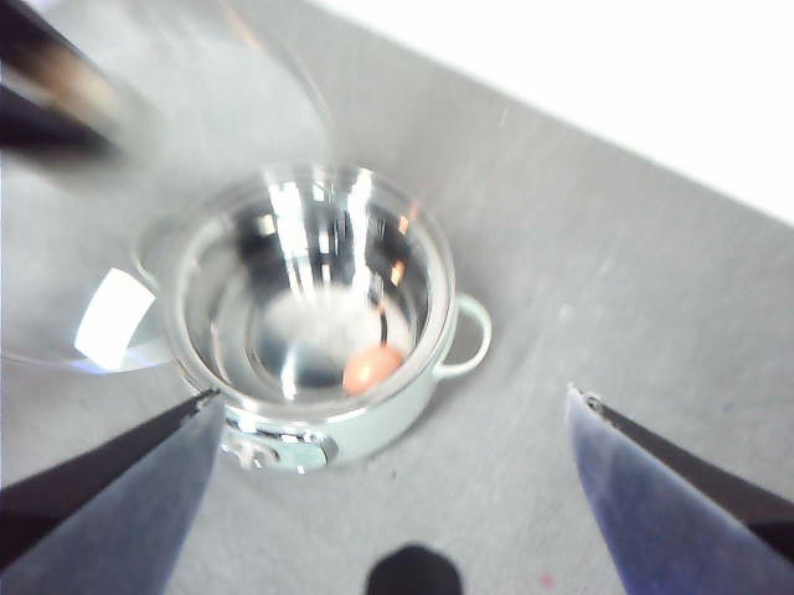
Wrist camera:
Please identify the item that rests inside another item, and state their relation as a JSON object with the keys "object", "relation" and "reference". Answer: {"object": "egg", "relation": "in", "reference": "pot"}
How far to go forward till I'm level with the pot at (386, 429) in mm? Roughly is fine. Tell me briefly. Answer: Estimated 278 mm.
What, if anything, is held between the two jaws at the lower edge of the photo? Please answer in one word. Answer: Nothing
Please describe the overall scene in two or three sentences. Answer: A pale pot with a shiny metal interior and looped side handles stands on a grey surface, with a reddish-brown egg inside it. A transparent, rounded object resembling a glass lid is visible at the left, near a blurred dark object in the upper corner. Two gripper jaws extend into view from the lower left and lower right.
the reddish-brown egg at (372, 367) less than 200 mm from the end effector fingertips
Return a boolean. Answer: False
